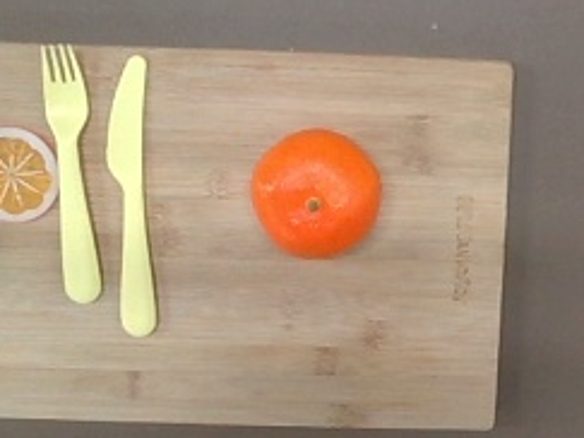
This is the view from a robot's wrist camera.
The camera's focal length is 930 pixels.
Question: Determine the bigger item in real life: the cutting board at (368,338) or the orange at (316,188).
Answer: the cutting board

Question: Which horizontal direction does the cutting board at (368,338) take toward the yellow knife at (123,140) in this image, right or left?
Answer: left

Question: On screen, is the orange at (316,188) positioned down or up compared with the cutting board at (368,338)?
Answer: up

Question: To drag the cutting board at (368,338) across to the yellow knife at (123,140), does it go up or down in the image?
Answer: up

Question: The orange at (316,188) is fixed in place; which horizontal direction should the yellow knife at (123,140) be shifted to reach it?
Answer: right

